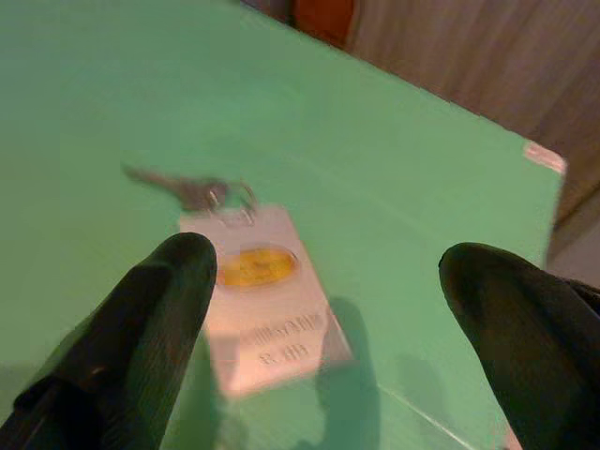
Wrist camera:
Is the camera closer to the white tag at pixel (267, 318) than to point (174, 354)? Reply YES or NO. NO
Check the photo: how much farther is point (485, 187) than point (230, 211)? 5.2 centimetres
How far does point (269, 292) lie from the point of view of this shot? 18.2 centimetres
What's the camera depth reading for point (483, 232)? 23.5 centimetres
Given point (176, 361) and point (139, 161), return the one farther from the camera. point (139, 161)
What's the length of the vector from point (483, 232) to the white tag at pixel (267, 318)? 14.6 centimetres
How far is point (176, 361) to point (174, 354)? 0.3 centimetres
